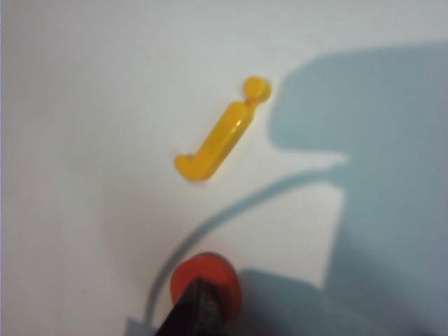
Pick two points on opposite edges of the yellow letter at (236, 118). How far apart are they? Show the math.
Real size ~ 4.1 cm
Edge pixels: (183, 177), (269, 83)
Apparent size = sqrt((269 - 183)**2 + (177 - 83)**2) = 127 px
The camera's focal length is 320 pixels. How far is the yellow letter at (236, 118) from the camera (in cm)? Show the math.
Distance = focal length * real size / apparent size = 320 * 4.1 / 127 = 10.3 cm
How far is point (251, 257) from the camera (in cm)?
9.8
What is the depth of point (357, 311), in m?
0.084
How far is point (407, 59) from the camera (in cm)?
7.9
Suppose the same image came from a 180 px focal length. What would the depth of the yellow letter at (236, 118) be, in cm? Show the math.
Distance = focal length * real size / apparent size = 180 * 4.1 / 127 = 5.8 cm
